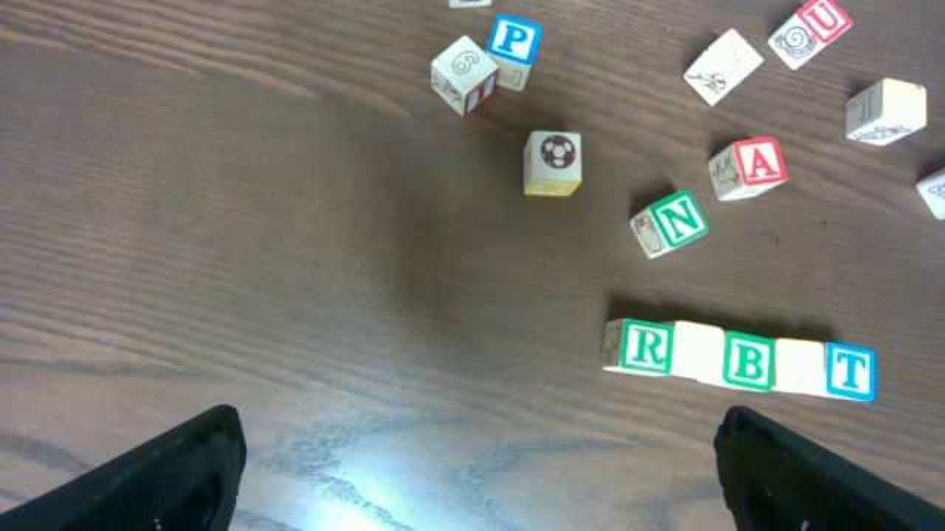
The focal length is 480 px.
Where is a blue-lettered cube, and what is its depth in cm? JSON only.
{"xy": [517, 34], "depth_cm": 29.6}
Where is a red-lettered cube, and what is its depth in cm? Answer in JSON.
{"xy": [746, 168], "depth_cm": 29.3}
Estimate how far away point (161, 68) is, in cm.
30.4
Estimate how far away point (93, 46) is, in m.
0.303
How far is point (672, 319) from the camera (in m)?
0.302
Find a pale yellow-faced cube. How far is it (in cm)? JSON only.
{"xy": [552, 148], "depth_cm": 28.3}
